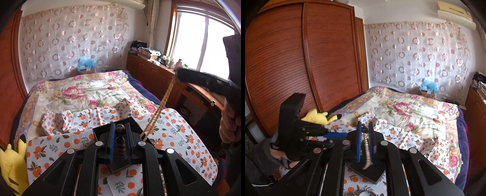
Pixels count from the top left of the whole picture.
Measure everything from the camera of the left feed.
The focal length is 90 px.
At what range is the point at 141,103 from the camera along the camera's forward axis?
2.930ft

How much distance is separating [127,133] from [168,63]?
5.942ft

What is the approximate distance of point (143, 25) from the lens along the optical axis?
1.615 m

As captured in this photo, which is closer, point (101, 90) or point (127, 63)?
point (101, 90)

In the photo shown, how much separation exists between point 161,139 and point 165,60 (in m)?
1.732

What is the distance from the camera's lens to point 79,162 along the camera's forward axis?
0.202 ft

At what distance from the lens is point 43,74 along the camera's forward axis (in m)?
1.353

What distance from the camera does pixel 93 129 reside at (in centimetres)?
23.3

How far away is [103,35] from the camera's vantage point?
1492 mm

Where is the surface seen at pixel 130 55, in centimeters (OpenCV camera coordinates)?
(24.5, -107.2, 191.8)

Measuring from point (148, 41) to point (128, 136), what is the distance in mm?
2209

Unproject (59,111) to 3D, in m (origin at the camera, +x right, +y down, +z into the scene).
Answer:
(-0.518, 0.077, 0.664)

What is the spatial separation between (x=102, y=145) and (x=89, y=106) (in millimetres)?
738

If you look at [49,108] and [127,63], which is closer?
[49,108]

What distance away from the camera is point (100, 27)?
1354mm

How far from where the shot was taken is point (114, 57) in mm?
1898

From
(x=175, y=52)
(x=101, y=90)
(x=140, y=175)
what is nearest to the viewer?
(x=140, y=175)
